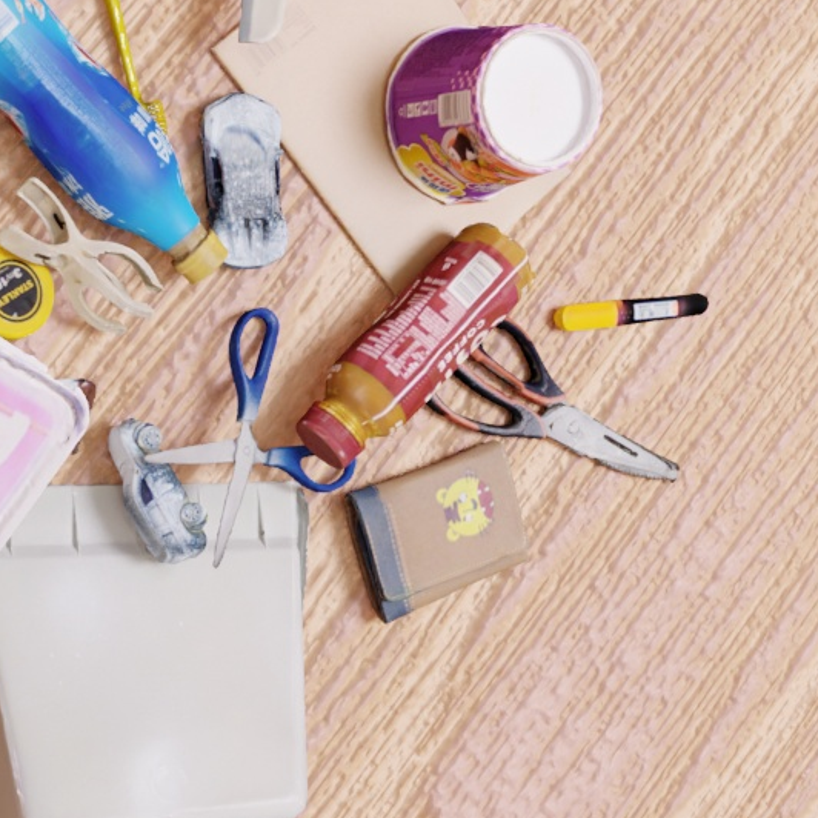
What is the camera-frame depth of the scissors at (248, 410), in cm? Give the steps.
Opposite edges: (237, 318), (343, 488)
True size across the view ≈ 11.9 cm
Size in pixels = sqrt((343 - 237)^2 + (488 - 318)^2) = 200 px
Focal length ≈ 1410 px
Depth = focal length * true size / size in pixels = 1410 * 11.9 / 200 = 83.9 cm
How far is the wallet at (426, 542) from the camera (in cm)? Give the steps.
Opposite edges: (361, 559), (519, 501)
True size across the view ≈ 10.9 cm
Size in pixels = sqrt((519 - 361)^2 + (559 - 501)^2) = 168 px
Depth = focal length * true size / size in pixels = 1410 * 10.9 / 168 = 91.5 cm
